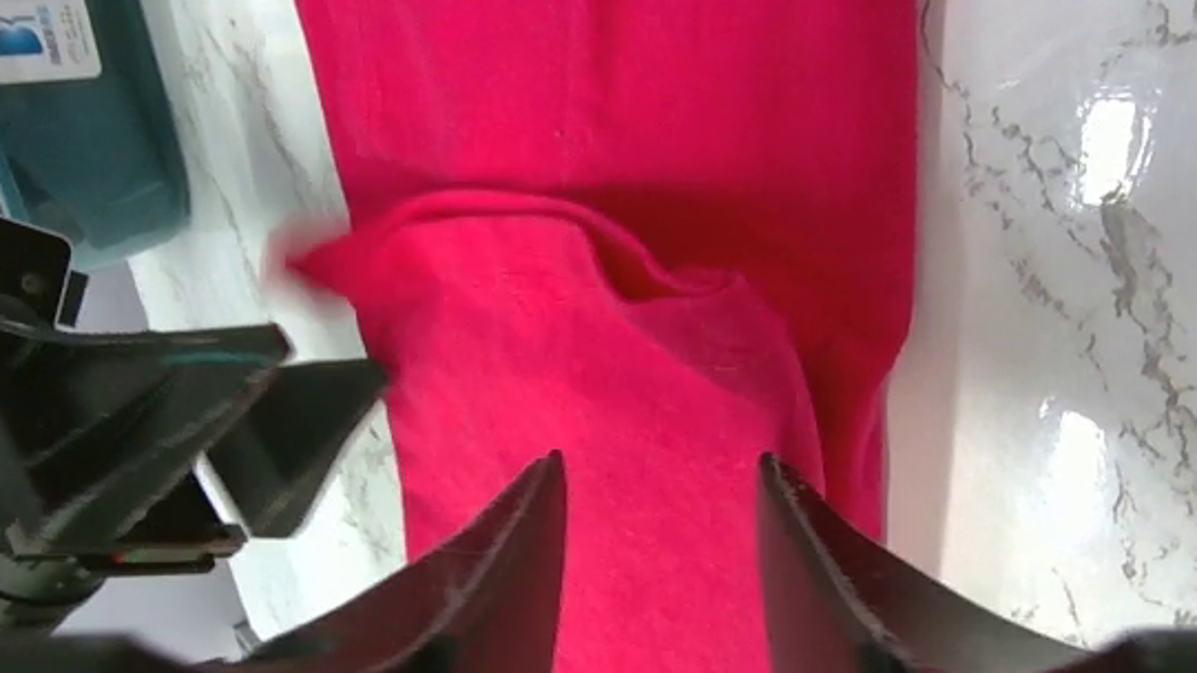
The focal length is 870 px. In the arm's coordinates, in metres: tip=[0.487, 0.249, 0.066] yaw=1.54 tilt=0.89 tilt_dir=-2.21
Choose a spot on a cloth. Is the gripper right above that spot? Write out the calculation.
Cloth: at (613, 54)
Going straight down, the gripper lands at: (791, 412)
Gap right in the picture ≈ -0.049 m
Gap up in the picture ≈ 0.066 m
Picture right, in the arm's axes = (cos(yaw), sin(yaw)) = (cos(1.54), sin(1.54)) = (0.031, 1.000)
Picture up, in the arm's axes = (-sin(yaw), cos(yaw)) = (-1.000, 0.031)
Move = gap right * picture right + gap up * picture up = -0.049 * (0.031, 1.000) + 0.066 * (-1.000, 0.031) = (-0.068, -0.047) m
New position = tip + move = (0.487, 0.249) + (-0.068, -0.047) = (0.419, 0.202) m
Length of the move = sqrt((-0.068)^2 + (-0.047)^2) = 0.083 m
Lined up (within 0.02 m)? 0.083 >= 0.02, so no
